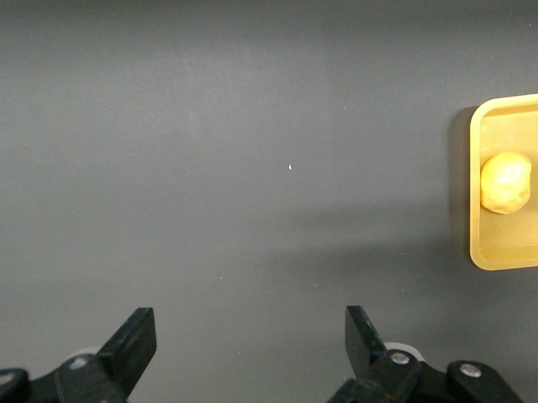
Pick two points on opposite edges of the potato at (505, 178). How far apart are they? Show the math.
Real span ≈ 9.2 cm
Edge pixels: (503, 214), (507, 152)
Span in pixels = √((507 − 503)² + (214 − 152)²) = 62 px
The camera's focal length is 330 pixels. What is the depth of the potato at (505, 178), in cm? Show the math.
Distance = focal length × real span ÷ span in pixels = 330 × 9.2 ÷ 62 = 49.0 cm
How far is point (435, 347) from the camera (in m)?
0.569
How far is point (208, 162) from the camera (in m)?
0.516
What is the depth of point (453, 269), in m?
0.542
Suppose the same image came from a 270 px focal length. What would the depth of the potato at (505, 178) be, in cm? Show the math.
Distance = focal length × real span ÷ span in pixels = 270 × 9.2 ÷ 62 = 40.1 cm
